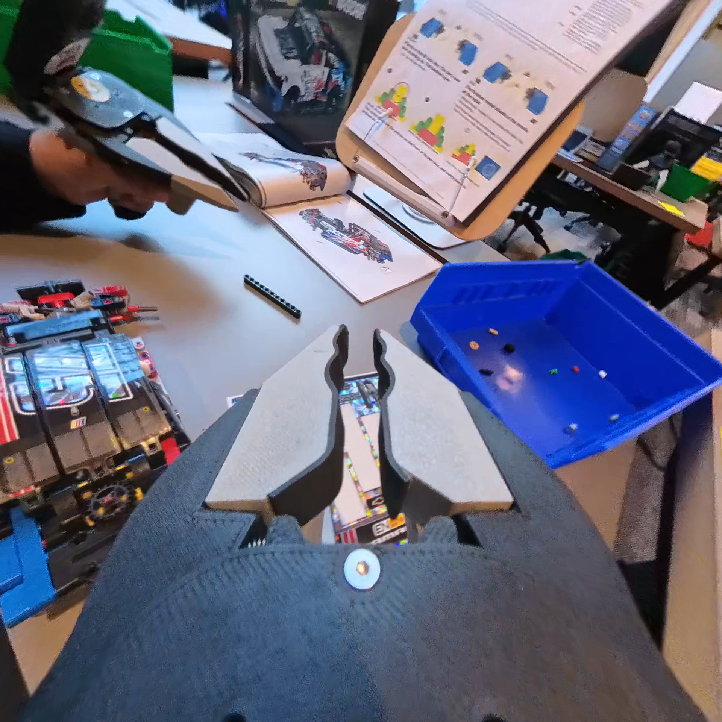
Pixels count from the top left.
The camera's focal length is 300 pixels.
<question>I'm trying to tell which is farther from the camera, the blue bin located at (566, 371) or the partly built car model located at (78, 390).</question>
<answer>the blue bin</answer>
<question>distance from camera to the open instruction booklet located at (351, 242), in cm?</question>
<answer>48.9 centimetres</answer>
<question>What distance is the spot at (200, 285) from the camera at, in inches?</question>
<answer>13.6 inches</answer>
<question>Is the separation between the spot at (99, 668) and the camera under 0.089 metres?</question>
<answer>yes</answer>
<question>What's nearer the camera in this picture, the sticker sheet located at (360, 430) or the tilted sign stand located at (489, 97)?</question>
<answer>the sticker sheet</answer>
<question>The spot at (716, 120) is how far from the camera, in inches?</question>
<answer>140.7 inches</answer>
